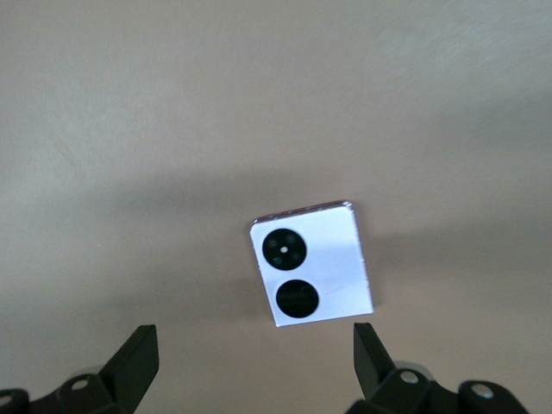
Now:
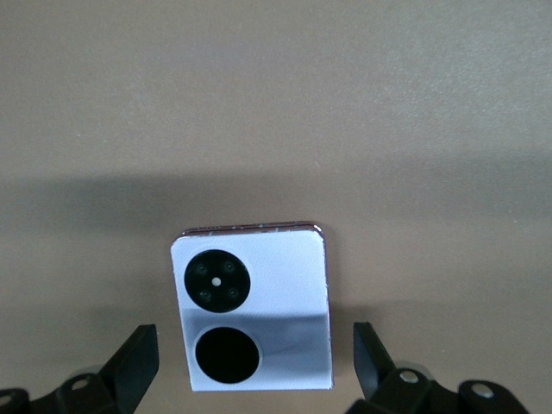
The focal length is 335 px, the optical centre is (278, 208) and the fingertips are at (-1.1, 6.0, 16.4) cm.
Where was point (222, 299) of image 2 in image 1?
[290, 261]
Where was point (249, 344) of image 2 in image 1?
[311, 289]
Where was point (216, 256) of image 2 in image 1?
[282, 233]
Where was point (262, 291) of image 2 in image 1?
[315, 252]
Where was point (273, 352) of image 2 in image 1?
[328, 292]
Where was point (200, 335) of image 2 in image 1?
[277, 287]
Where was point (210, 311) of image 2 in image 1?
[282, 270]
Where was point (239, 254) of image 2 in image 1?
[296, 229]
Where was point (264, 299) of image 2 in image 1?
[317, 257]
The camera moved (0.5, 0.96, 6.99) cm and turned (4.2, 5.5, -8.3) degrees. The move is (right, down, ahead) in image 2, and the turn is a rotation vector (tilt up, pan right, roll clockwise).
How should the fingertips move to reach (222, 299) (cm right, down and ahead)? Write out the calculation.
Match in image 1: (290, 261)
Lens distortion: small
Without the rotation = (290, 261) rotated by (-4.2, -5.5, 8.3) degrees = (248, 285)
Disparity in x = 248 - 222 = 26 px
Pixels from centre = 248 - 278 = -30 px
Depth = (focal length * move right - pixels from centre * move ahead) / disparity = (335 * 0.5 - (-30) * 6.99) / 26 = (167.5 - (-209.7)) / 26 = 377.2 / 26 = 14.5 cm
Right of the camera = (x - centre x) * depth / focal length = (222 - 278) * 14.5 / 335 = -2.4 cm
Down from the camera = (y - centre y) * depth / focal length = (299 - 208) * 14.5 / 335 = 3.9 cm
Offset = (right, down, depth) - fingertips = (-2.4, 3.9, 14.5) - (-1.1, 6.0, 16.4) = (-1.3, -2.1, -1.9) cm
Would closing now pinch that exact spot? no
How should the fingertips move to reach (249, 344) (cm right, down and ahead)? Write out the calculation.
Match in image 1: (311, 289)
Lens distortion: small
Without the rotation = (311, 289) rotated by (-4.2, -5.5, 8.3) degrees = (265, 317)
Disparity in y = 317 - 344 = -27 px
Pixels from centre = 317 - 208 = 109 px
Depth = (focal length * move down - pixels from centre * move ahead) / disparity = (335 * 0.96 - 109 * 6.99) / (-27) = (321.6 - 761.91) / (-27) = -440.31 / (-27) = 16.3 cm
Right of the camera = (x - centre x) * depth / focal length = (249 - 278) * 16.3 / 335 = -1.4 cm
Down from the camera = (y - centre y) * depth / focal length = (344 - 208) * 16.3 / 335 = 6.6 cm
Offset = (right, down, depth) - fingertips = (-1.4, 6.6, 16.3) - (-1.1, 6.0, 16.4) = (-0.3, 0.6, -0.1) cm
Would closing now pinch that exact spot? yes
